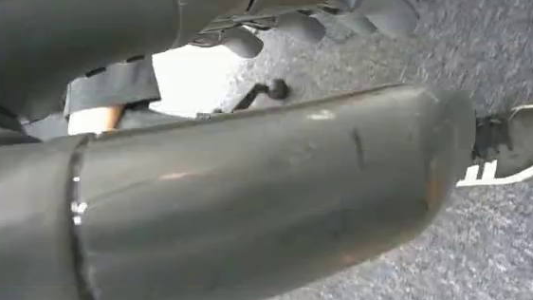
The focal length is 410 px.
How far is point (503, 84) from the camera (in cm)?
60.9
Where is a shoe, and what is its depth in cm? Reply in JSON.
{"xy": [523, 135], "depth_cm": 53.0}
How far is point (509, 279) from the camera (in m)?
0.53
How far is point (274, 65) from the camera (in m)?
1.11
